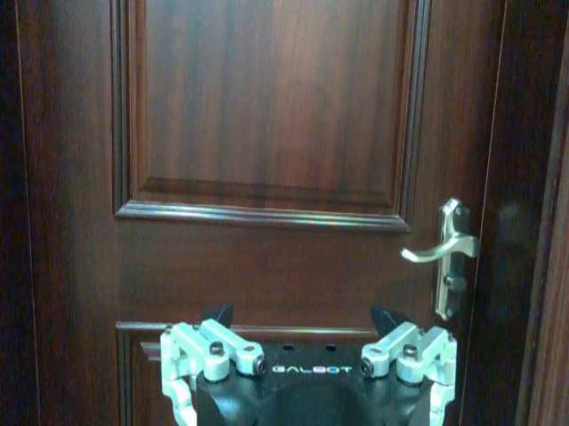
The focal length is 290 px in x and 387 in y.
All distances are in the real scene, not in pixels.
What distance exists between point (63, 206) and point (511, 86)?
23.83 inches

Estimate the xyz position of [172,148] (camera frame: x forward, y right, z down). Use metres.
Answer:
(0.380, -0.151, -0.067)

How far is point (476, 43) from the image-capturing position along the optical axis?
400 mm

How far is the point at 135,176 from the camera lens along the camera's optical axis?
14.95 inches

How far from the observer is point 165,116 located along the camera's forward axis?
37.4cm

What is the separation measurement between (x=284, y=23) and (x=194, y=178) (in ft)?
0.64

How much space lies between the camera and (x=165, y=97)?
371mm

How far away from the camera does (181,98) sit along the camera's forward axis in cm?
37.3

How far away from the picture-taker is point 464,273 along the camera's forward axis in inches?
17.09

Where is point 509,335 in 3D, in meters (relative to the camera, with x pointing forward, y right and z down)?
(0.388, 0.302, 0.121)

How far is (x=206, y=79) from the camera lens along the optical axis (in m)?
0.37

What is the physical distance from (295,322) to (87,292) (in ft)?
0.95

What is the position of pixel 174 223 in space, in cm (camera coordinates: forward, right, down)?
(39.2, -15.3, 0.7)

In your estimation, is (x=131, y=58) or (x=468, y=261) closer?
(x=131, y=58)

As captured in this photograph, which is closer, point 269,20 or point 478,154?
point 269,20

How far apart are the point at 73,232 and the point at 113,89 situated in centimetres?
15.1

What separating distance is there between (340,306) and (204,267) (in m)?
0.20

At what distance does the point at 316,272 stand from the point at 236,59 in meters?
0.25

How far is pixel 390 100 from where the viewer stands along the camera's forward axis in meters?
0.40

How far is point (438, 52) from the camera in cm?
39.8
